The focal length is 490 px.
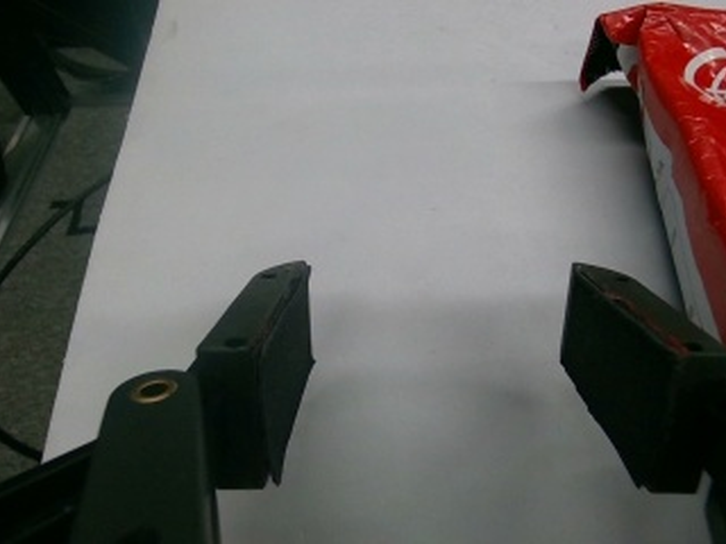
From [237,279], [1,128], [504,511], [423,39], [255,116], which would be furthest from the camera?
[1,128]

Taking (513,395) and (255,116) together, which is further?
(255,116)

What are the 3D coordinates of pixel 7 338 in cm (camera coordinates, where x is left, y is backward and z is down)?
(61.2, -88.0, 11.6)

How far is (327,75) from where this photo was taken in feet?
0.61

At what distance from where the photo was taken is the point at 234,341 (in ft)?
0.23

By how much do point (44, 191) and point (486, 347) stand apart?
1176mm

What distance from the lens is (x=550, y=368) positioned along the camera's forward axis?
11.7 centimetres

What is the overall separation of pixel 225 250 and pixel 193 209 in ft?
0.07

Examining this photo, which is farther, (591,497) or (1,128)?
(1,128)

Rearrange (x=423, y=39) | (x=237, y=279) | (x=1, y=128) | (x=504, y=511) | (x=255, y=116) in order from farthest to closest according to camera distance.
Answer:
(x=1, y=128) > (x=423, y=39) > (x=255, y=116) > (x=237, y=279) > (x=504, y=511)

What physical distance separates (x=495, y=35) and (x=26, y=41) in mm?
1191

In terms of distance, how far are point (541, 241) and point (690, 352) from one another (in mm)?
80

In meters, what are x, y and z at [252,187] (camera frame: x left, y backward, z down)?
(0.034, -0.156, -0.026)

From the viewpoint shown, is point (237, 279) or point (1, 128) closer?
point (237, 279)

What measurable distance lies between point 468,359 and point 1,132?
131.1 cm

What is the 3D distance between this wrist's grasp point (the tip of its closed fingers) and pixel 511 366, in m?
0.03

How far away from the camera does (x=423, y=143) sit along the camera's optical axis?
164 millimetres

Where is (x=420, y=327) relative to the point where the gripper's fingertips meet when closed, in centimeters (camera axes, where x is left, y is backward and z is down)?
(0.1, -1.3, 0.7)

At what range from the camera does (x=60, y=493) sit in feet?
0.21

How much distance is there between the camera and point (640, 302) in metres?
0.07

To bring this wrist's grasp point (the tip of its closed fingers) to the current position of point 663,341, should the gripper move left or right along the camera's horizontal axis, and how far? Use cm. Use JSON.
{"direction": "right", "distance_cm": 2.5}

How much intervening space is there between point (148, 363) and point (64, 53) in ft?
4.02

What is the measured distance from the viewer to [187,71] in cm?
19.2

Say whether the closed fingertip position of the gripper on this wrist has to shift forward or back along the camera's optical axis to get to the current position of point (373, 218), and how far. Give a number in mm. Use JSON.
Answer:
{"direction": "forward", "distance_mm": 34}

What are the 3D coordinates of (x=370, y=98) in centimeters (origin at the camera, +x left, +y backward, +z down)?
(-0.3, -17.8, -6.3)

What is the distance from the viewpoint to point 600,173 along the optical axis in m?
0.15

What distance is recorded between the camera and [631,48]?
0.14m
